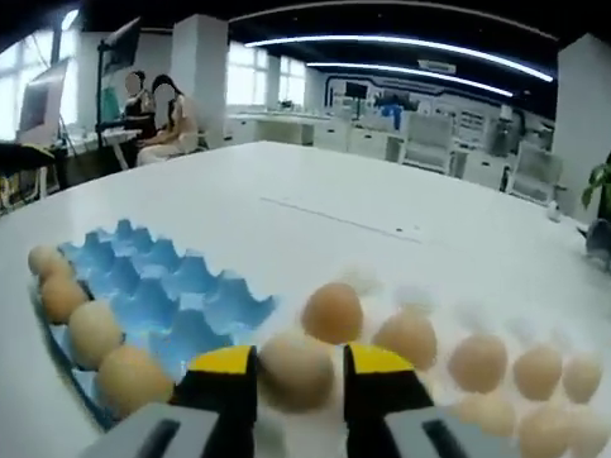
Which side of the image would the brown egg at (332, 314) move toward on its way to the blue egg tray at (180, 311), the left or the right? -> left
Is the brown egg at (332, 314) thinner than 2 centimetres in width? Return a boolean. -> false
